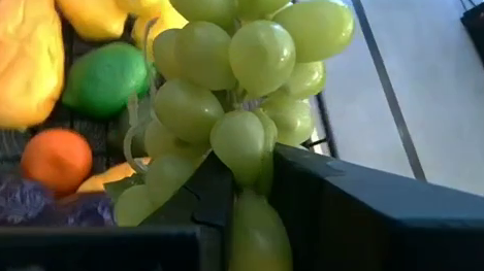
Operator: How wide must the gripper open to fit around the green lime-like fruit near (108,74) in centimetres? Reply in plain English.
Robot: Somewhere near 6.3 cm.
